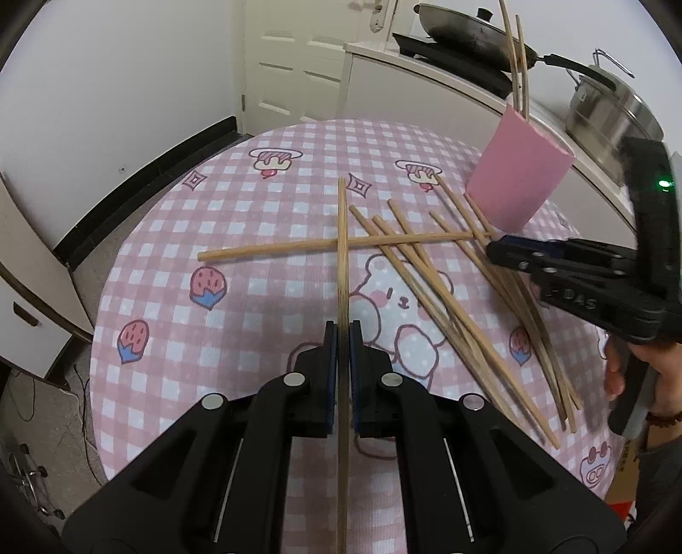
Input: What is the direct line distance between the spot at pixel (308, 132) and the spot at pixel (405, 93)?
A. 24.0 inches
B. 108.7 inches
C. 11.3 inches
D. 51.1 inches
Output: C
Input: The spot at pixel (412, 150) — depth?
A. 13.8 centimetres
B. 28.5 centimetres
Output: B
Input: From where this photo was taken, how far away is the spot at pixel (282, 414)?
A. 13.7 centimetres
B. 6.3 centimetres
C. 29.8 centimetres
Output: B
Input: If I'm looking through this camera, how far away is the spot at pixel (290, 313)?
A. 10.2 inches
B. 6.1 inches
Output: B
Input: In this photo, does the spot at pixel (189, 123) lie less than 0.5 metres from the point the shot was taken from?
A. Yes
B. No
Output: B
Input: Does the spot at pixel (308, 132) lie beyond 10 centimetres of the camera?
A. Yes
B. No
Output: A
